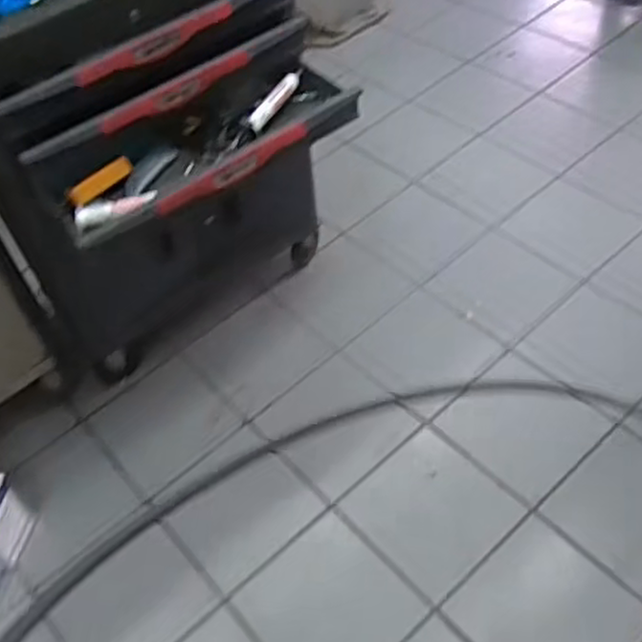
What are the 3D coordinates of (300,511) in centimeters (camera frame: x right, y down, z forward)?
(-4.7, 42.9, 162.6)

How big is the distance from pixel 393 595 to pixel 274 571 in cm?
25.5

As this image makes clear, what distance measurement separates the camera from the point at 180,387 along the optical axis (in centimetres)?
184.6

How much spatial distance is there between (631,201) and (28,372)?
179.4 cm

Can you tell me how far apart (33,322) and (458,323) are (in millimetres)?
1084

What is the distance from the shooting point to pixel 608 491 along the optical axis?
5.290 ft

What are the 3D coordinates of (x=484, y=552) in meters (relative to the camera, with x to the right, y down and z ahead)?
(0.341, 0.486, 1.541)

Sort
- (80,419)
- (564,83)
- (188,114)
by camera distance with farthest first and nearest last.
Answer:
(564,83) → (80,419) → (188,114)

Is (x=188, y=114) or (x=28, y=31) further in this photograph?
(x=188, y=114)

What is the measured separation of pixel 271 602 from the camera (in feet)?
4.923

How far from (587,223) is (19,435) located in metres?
1.704

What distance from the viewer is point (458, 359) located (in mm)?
1894

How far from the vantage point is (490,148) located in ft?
7.880

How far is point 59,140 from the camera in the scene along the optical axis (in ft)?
4.066

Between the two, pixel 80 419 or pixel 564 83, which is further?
pixel 564 83

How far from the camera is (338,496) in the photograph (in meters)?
1.647

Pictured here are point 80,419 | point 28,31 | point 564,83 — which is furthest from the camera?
point 564,83

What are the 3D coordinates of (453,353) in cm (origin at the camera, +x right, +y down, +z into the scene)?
(34.0, 8.5, 190.3)

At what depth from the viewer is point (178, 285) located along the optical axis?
1.809 meters

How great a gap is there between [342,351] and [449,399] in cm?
30.6

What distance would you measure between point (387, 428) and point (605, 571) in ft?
1.788

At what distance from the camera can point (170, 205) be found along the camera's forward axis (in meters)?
1.248

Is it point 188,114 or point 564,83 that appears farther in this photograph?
point 564,83
